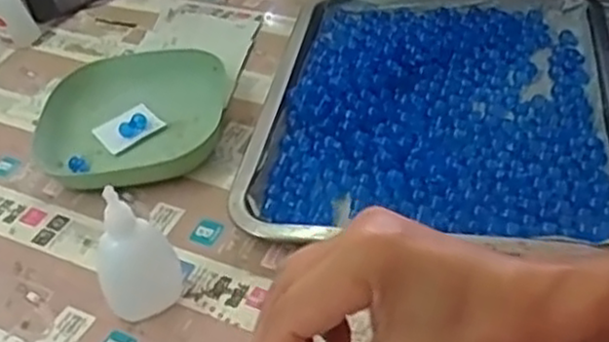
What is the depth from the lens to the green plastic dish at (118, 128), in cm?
57.5
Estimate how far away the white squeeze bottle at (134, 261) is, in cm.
43.0
